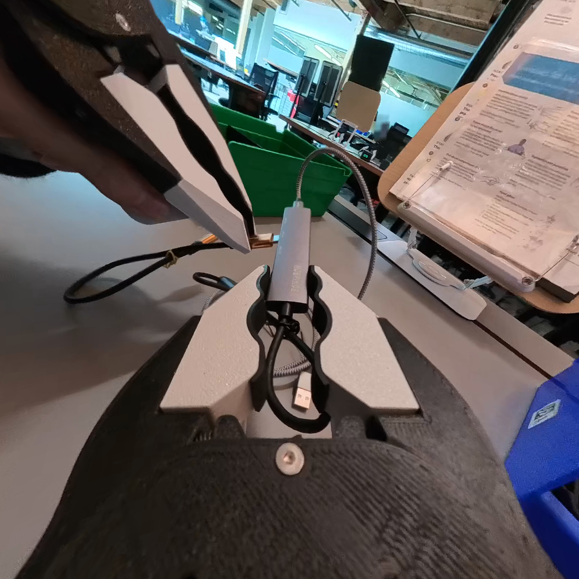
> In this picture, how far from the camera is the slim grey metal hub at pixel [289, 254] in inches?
Approximately 5.7 inches.
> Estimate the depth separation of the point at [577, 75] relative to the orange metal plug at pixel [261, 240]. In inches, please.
Approximately 6.7 inches.
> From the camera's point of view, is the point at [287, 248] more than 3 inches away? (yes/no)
Yes.
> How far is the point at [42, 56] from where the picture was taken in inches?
Approximately 2.9 inches.
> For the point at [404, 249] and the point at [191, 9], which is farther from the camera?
The point at [191, 9].
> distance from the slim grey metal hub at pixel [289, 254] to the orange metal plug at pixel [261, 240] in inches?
Approximately 1.2 inches.
